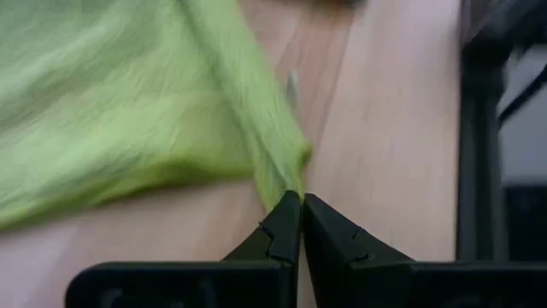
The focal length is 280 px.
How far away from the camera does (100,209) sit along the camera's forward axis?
13.5 centimetres

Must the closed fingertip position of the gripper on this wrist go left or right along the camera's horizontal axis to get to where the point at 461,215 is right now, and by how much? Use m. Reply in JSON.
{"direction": "right", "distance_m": 0.079}

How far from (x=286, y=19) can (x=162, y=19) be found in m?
0.09

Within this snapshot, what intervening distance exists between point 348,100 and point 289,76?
0.124 ft

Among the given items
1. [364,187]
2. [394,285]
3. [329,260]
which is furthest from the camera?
[364,187]

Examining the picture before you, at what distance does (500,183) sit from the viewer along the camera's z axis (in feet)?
0.46

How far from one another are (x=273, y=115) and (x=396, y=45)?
0.10 meters

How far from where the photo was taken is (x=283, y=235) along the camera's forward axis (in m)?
0.07

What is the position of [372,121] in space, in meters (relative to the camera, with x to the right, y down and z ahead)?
(0.054, -0.020, 0.156)

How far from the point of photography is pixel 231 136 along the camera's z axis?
5.97 inches

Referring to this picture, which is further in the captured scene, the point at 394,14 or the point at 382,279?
the point at 394,14

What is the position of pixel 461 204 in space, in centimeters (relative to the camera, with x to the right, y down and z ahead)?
(9.1, 2.4, 13.4)

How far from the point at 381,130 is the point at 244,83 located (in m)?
0.08

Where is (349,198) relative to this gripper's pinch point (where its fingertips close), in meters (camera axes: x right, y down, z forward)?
(0.025, 0.001, 0.021)

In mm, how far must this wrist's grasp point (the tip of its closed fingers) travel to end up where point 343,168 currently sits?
42

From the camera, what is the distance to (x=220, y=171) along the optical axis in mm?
142

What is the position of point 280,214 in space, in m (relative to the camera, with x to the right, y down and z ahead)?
(0.001, 0.017, 0.084)

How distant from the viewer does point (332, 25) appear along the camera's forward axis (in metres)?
0.19

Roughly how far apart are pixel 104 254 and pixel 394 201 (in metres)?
0.14

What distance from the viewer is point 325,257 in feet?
0.24

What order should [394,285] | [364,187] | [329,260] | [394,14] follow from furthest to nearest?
[394,14] > [364,187] > [329,260] > [394,285]

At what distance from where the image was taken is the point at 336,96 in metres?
0.16

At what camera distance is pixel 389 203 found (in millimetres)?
132

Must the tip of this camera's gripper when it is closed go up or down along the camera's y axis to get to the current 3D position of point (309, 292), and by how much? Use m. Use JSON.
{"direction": "down", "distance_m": 0.033}

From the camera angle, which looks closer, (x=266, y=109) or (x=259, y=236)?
(x=259, y=236)

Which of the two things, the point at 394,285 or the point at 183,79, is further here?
the point at 183,79

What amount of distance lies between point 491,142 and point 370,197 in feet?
0.26
